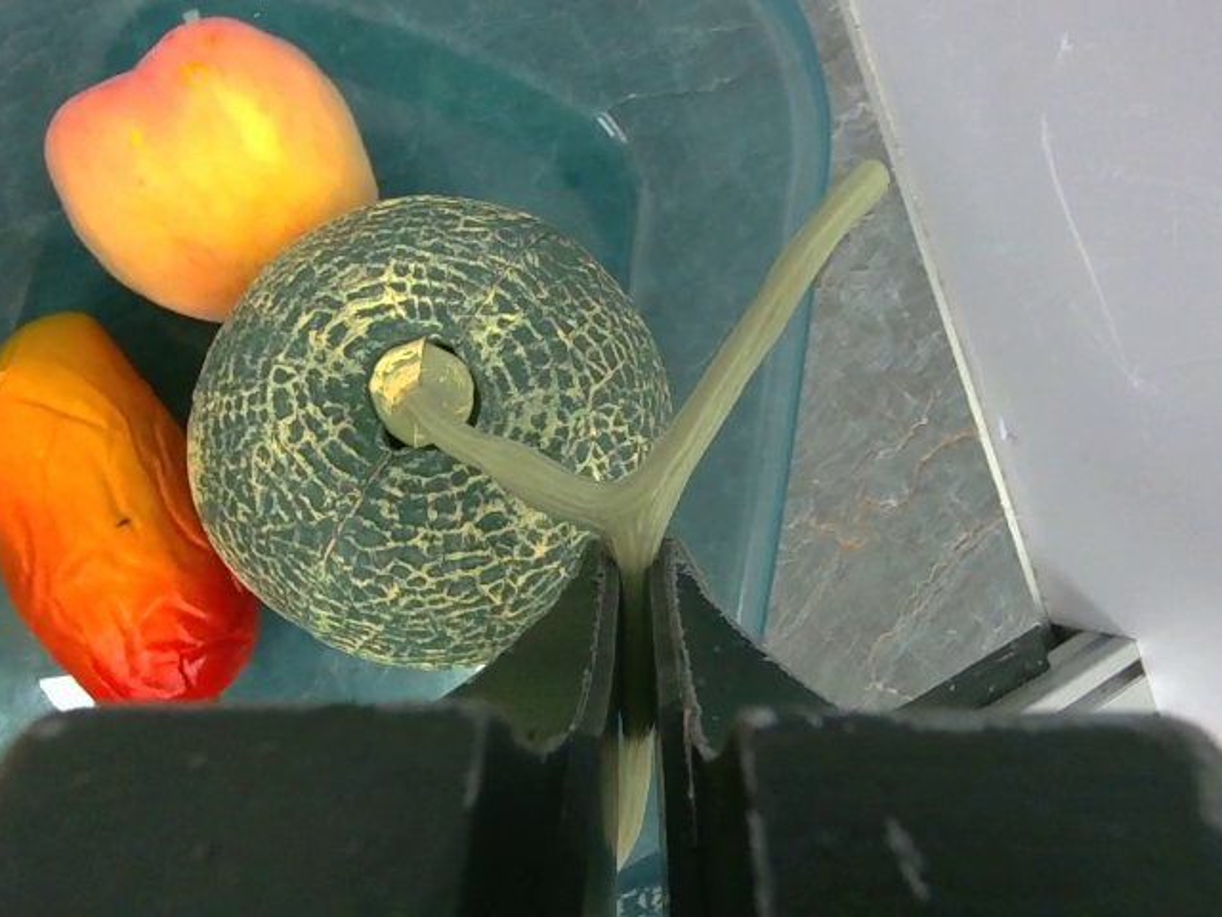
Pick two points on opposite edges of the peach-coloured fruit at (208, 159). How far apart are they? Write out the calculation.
Actual size ≈ 7.7 cm
Edges: (92, 251), (322, 71)
Size in the image = √((322 - 92)² + (251 - 71)²) = 292 px
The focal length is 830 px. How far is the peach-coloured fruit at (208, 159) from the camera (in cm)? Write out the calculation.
Depth = focal length · actual size / size in the image = 830 · 7.7 / 292 = 21.9 cm
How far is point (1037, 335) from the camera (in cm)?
38.9
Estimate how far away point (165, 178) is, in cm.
20.2
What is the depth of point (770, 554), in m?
0.240
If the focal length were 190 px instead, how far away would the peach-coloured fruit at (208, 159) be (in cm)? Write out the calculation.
Depth = focal length · actual size / size in the image = 190 · 7.7 / 292 = 5.0 cm
